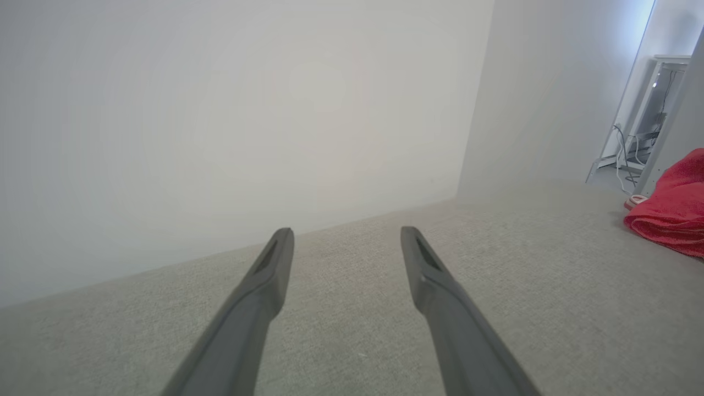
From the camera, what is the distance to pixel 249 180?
46.4cm

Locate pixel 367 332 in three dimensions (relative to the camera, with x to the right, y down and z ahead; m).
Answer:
(0.011, 0.101, 0.189)

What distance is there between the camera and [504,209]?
37.2 centimetres

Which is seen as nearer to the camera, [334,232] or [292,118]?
[334,232]

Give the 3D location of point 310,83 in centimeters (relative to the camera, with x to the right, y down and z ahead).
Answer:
(-7.0, -18.0, 46.0)

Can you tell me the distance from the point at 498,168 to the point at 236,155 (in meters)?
0.713

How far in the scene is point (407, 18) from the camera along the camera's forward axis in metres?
0.503

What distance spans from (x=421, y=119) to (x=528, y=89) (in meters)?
0.383

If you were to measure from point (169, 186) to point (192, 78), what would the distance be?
164 mm

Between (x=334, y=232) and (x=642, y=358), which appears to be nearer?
(x=642, y=358)

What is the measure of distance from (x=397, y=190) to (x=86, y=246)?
56.6cm

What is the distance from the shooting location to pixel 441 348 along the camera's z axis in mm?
66

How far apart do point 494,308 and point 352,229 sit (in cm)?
17.2

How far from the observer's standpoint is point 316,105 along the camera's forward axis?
0.478m

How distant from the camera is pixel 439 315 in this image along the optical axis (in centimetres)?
7.0

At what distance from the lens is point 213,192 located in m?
0.441

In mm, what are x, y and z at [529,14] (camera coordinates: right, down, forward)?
(440, -433, 648)

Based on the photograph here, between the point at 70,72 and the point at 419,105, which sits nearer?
the point at 70,72

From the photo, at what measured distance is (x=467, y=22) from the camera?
1.873ft

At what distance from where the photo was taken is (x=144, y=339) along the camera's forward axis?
18.9cm

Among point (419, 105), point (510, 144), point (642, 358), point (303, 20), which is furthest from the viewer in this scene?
point (510, 144)

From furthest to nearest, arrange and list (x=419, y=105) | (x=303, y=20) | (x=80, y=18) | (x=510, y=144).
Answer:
(x=510, y=144) → (x=419, y=105) → (x=303, y=20) → (x=80, y=18)

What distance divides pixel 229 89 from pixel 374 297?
1.197ft
